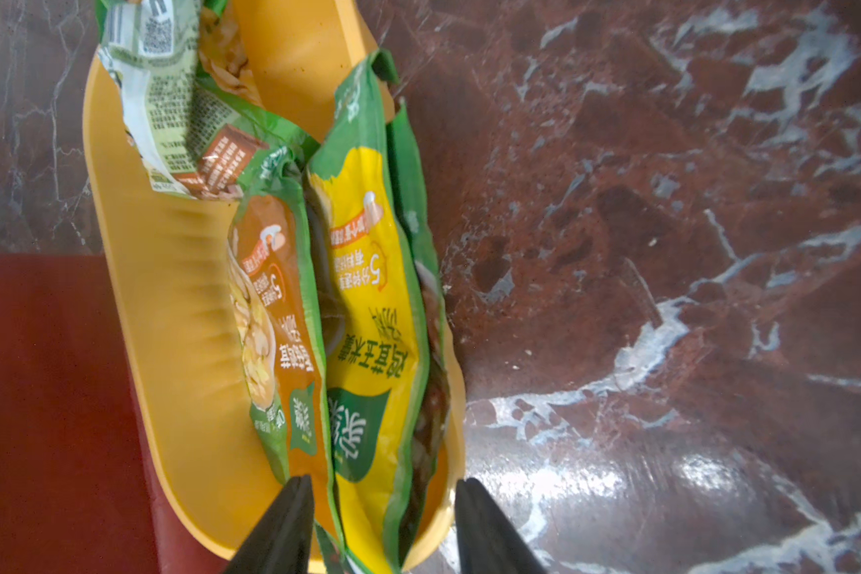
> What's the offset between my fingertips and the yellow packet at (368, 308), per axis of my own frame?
Left 0.5 cm; up 3.6 cm; forward 3.6 cm
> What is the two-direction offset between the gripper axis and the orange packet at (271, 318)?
Left 4.8 cm; up 1.6 cm
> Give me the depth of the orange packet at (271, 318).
Approximately 14.5 cm
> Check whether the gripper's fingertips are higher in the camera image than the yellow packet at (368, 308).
No
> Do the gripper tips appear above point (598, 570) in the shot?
Yes
